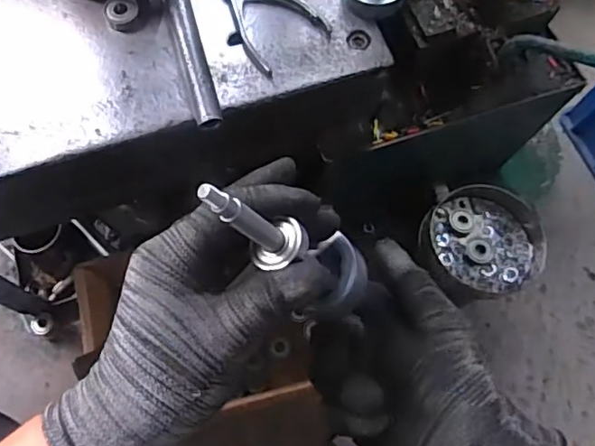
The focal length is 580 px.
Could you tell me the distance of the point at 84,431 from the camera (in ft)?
0.908

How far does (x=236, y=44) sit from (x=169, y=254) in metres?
0.256

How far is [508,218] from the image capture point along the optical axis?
2.401 feet

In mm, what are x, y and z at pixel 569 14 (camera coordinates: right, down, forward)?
(534, -419, 1186)

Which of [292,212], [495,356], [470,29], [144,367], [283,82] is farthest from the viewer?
[495,356]

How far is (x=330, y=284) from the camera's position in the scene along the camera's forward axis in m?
0.341

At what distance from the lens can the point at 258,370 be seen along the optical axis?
2.565 ft

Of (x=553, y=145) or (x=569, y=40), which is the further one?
(x=569, y=40)

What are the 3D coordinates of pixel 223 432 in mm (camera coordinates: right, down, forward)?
(-102, 275, 792)

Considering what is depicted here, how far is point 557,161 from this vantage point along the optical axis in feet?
3.185

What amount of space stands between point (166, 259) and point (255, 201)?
5.4 centimetres

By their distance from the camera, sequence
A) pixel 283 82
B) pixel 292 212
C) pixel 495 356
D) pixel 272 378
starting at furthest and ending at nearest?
pixel 495 356
pixel 272 378
pixel 283 82
pixel 292 212

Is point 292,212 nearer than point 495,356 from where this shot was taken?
Yes

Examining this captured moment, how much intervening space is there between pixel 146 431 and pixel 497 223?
557 mm

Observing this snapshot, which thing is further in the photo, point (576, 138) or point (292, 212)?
point (576, 138)

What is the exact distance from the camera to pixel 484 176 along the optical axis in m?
0.866

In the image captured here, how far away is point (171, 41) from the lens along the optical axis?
1.523ft

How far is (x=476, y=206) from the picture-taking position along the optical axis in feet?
2.424

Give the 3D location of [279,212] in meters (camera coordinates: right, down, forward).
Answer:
(-0.010, -0.006, 0.301)

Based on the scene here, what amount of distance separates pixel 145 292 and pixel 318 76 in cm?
25.9

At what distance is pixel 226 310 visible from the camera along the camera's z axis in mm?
285

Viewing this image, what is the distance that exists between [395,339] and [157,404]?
0.514 feet

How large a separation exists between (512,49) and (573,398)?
525 millimetres
